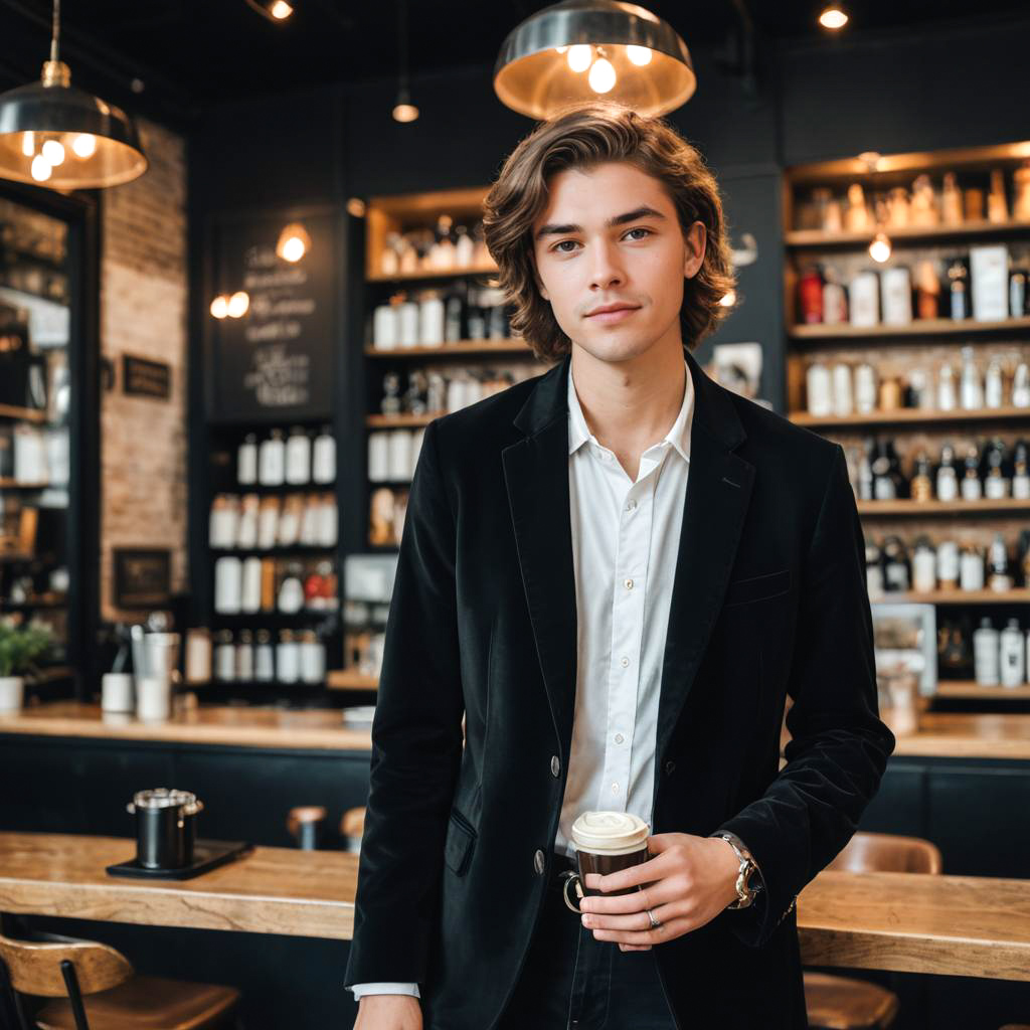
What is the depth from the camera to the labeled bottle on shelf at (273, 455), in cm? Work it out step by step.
Edges: (271, 432), (271, 486)
Physical span across the view: about 28.0 cm
Span in pixels = 486 - 432 = 54 px
Focal length: about 1160 px
Distance from the camera = focal length * physical span / span in pixels = 1160 * 28.0 / 54 = 601.5 cm
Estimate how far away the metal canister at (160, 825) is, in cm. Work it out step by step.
Edges: (165, 787), (165, 873)
Physical span across the view: about 16.3 cm
Span in pixels = 873 - 787 = 86 px
Distance from the camera = focal length * physical span / span in pixels = 1160 * 16.3 / 86 = 219.9 cm
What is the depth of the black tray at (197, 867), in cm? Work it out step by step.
Edges: (113, 877), (246, 845)
Physical span across the view: about 26.7 cm
Span in pixels = sqrt((246 - 113)^2 + (877 - 845)^2) = 137 px
Distance from the camera = focal length * physical span / span in pixels = 1160 * 26.7 / 137 = 226.1 cm
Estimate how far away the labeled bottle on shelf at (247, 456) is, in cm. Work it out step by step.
Edges: (247, 435), (247, 485)
Physical span across the view: about 26.4 cm
Span in pixels = 485 - 435 = 50 px
Distance from the camera = focal length * physical span / span in pixels = 1160 * 26.4 / 50 = 612.5 cm
